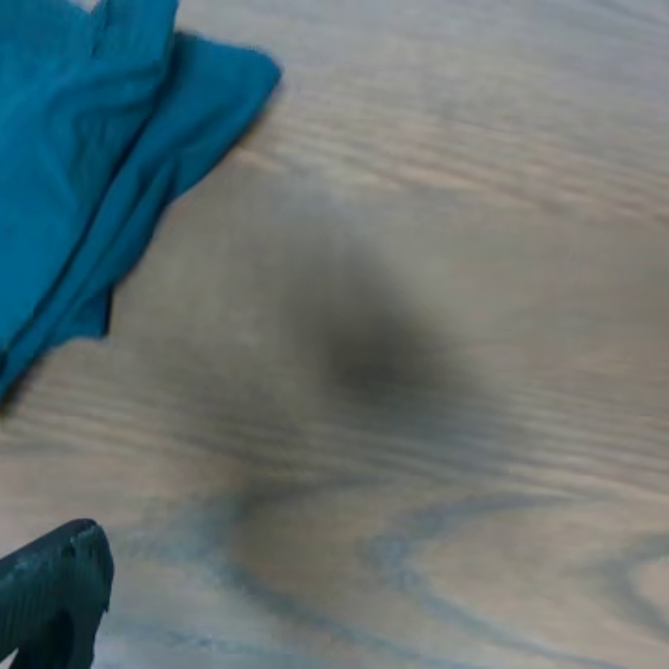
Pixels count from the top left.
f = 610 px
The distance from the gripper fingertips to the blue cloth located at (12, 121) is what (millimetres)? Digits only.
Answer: 298
